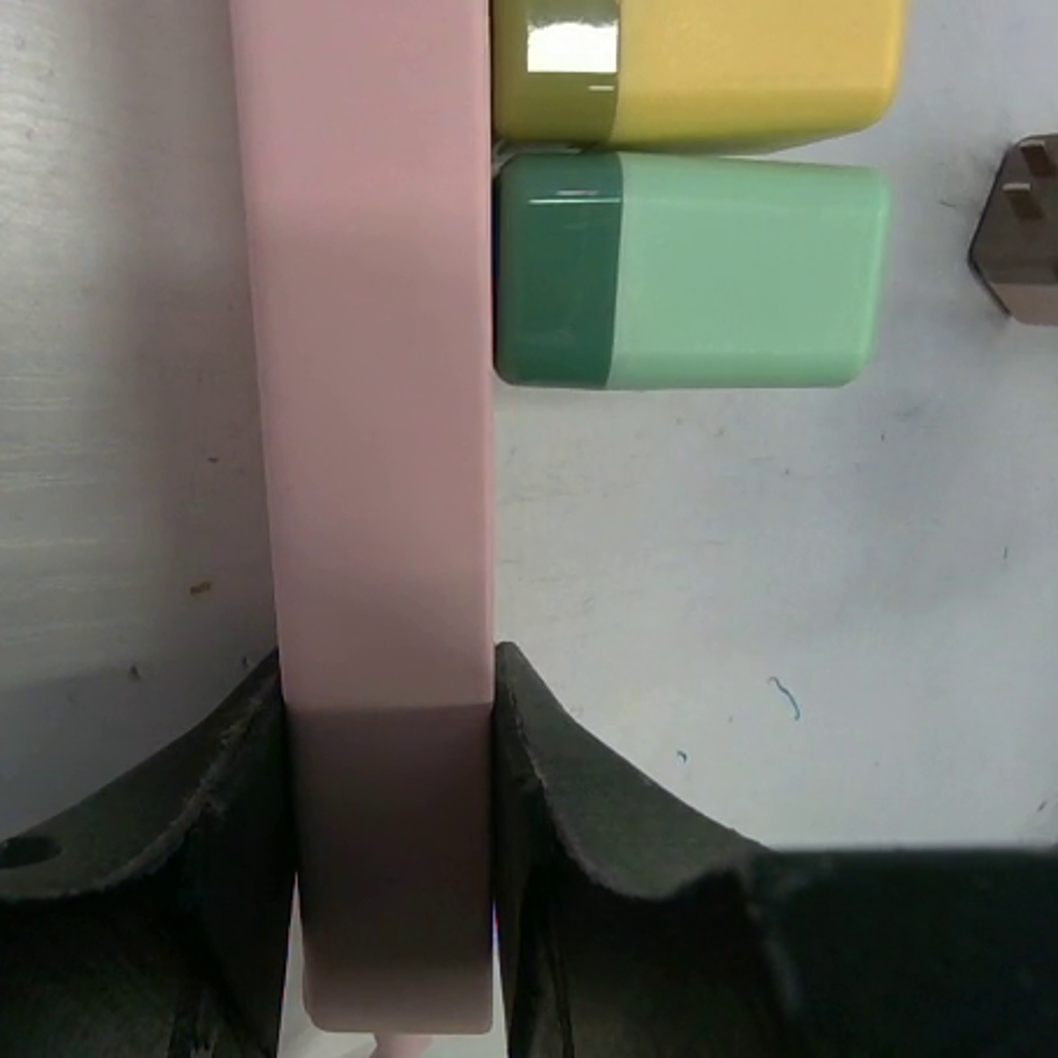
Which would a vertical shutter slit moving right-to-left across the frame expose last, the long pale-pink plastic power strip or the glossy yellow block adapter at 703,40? The long pale-pink plastic power strip
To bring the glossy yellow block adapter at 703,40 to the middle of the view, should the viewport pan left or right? Right
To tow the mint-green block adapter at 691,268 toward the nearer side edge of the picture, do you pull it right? Yes
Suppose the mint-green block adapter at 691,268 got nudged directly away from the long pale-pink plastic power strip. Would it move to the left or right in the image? Right
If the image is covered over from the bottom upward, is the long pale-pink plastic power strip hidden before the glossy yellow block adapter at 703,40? Yes
